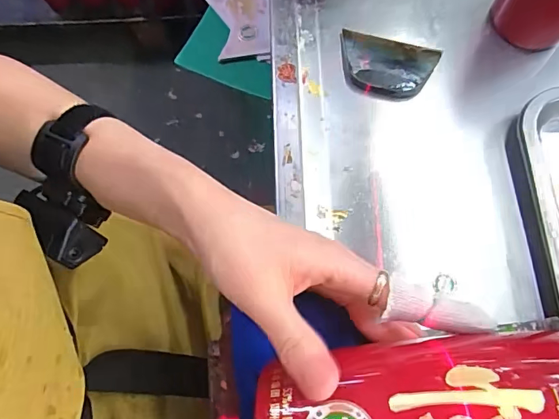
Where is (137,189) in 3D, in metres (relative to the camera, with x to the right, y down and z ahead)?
(-0.086, -0.012, 0.267)

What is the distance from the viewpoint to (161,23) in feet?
3.717

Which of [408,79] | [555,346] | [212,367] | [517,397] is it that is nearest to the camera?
[517,397]

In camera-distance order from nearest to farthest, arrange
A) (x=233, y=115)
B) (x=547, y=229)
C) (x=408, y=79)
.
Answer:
1. (x=547, y=229)
2. (x=408, y=79)
3. (x=233, y=115)

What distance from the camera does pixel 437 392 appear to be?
19.6 centimetres

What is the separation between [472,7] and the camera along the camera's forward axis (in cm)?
43.0

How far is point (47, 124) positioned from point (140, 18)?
97.6 centimetres

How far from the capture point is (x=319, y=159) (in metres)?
0.365

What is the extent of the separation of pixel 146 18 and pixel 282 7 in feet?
2.856

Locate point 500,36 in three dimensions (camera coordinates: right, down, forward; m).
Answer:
(0.212, -0.166, 0.419)

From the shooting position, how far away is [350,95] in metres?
0.390

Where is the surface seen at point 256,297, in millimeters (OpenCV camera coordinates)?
(-12, 44, 221)

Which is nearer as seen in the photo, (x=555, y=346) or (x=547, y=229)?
(x=555, y=346)

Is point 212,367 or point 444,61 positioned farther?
point 444,61

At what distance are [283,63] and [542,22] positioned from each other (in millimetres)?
232

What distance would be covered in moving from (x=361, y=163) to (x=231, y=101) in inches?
37.16

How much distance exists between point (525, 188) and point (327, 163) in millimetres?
159

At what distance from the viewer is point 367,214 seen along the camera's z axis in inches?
13.90

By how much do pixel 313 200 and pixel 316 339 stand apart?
5.97 inches

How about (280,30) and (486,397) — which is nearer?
(486,397)

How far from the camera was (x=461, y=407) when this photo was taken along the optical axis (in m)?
0.190

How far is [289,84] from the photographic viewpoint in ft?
1.267

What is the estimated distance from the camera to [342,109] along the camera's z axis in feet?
1.263
